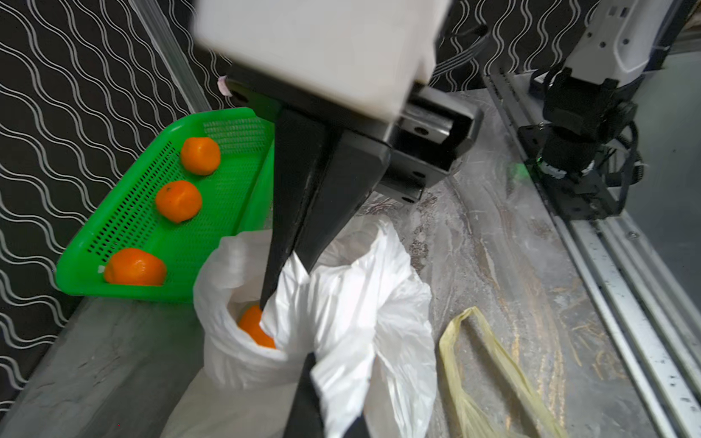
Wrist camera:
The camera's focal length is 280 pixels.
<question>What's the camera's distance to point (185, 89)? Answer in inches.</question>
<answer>approx. 28.6 inches</answer>
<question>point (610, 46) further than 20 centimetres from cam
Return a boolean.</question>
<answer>true</answer>
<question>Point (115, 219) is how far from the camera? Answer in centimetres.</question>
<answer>approx. 42.4 centimetres</answer>
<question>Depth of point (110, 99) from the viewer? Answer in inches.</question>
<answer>approx. 20.7 inches</answer>
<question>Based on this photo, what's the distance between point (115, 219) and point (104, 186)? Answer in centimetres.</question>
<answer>approx. 14.2 centimetres</answer>
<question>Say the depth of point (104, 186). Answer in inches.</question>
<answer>approx. 20.0 inches</answer>
